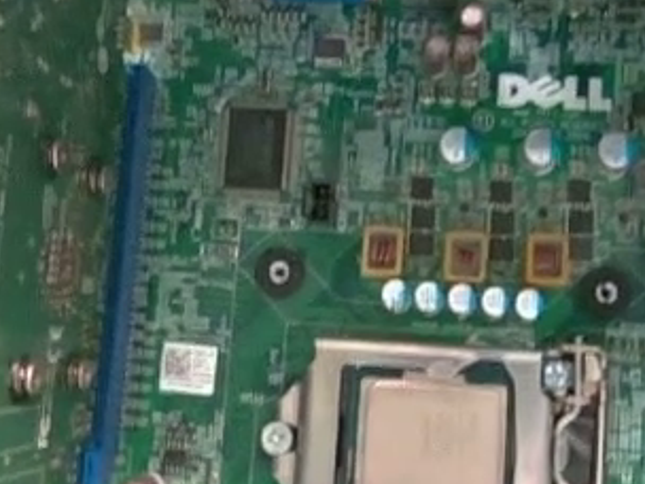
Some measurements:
1. How distant is the cpu @ (x=433, y=446) from the spot at (x=427, y=211) in mm? Just the number.
53
2. How distant is the spot at (x=593, y=198) from the spot at (x=582, y=359) in mm? Just the number.
37
3. How distant is the spot at (x=138, y=132) from the spot at (x=567, y=149) in mm? Just the number.
100
4. How distant is the spot at (x=544, y=156) from the spot at (x=121, y=128) in mm? Just the number.
95
5. In this image, is the cpu @ (x=433, y=446) over 250 millimetres away from the camera?
no
6. Tell me how far into the scene the spot at (x=544, y=156) sits, measured from the camera. [mm] Just the number.
187
7. Distance of the spot at (x=427, y=211) from the lens in mm? Just the number.
196
8. From the camera, how far is the spot at (x=138, y=132) in mm? Just the number.
197
